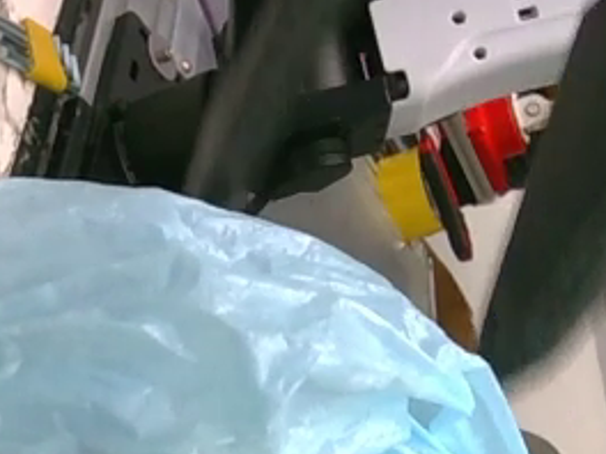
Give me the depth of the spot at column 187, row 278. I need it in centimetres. 9.1 cm
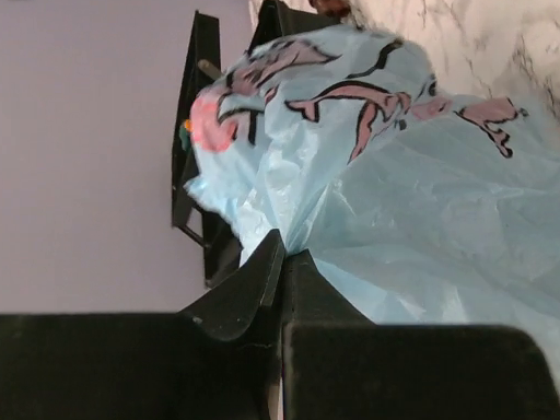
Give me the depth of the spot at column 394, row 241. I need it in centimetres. 15.6 cm
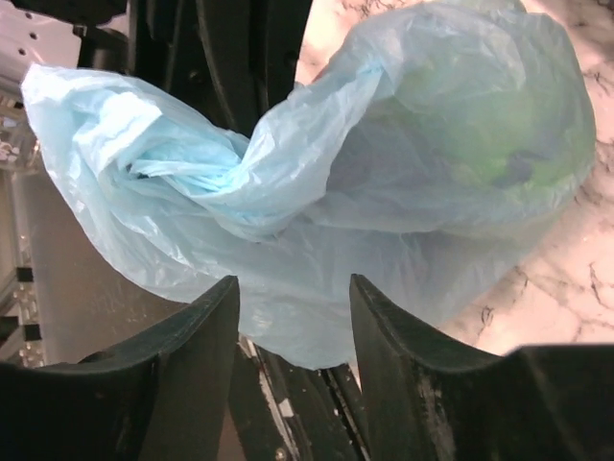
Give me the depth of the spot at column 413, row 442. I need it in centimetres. 6.5 cm
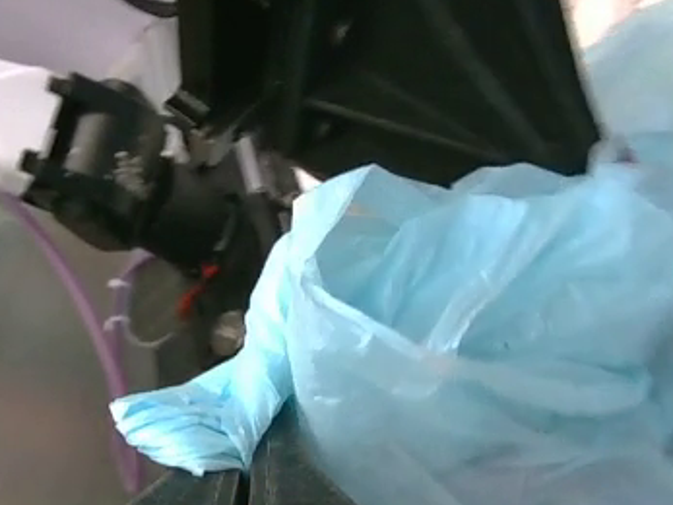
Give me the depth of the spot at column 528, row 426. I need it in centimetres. 14.8 cm
